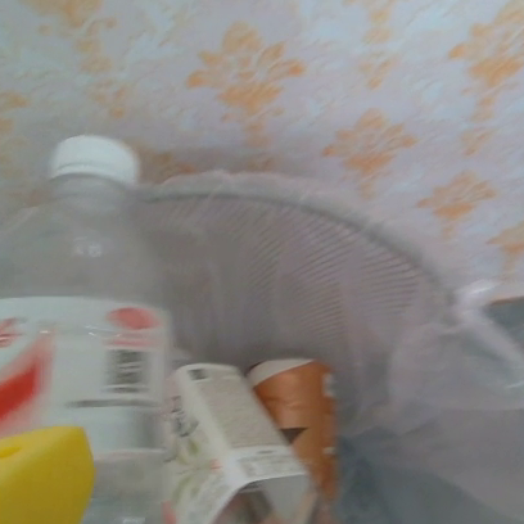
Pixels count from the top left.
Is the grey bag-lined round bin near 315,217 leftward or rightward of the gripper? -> Looks like left.
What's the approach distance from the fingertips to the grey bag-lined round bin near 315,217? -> I'd say 14.1 centimetres.
